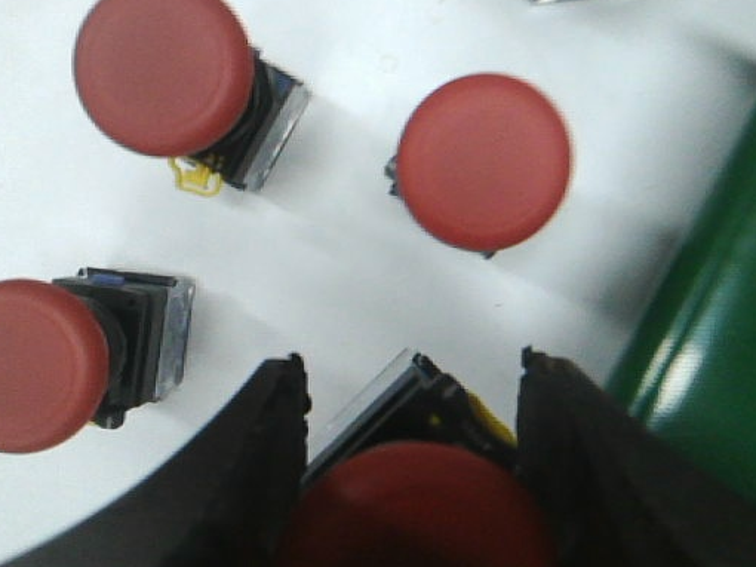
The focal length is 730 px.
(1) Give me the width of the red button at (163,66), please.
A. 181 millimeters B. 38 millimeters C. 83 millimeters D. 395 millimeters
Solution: B
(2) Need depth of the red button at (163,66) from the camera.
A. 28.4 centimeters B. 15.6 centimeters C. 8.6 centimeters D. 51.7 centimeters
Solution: B
